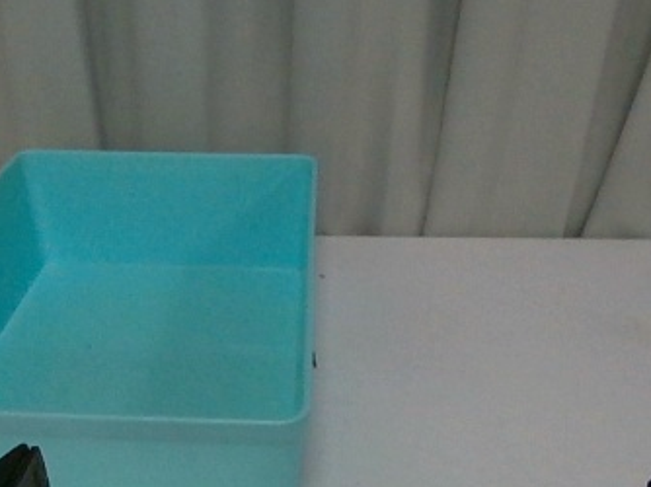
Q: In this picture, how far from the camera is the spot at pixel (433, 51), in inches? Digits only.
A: 24.0
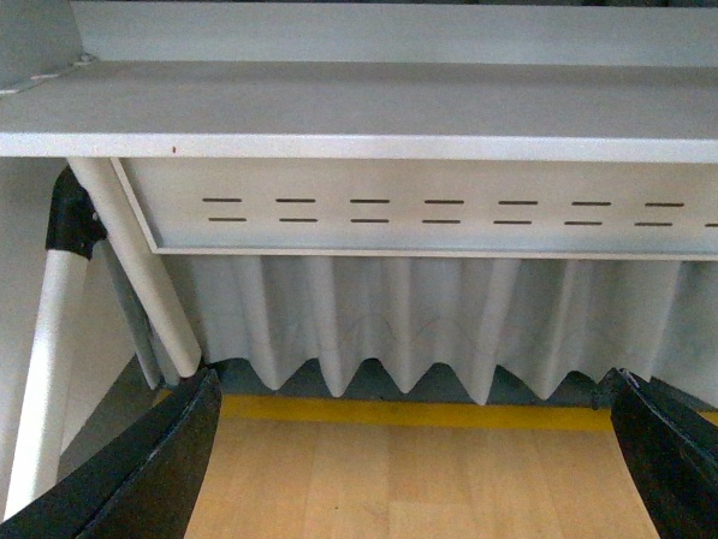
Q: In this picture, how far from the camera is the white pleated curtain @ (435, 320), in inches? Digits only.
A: 30.0
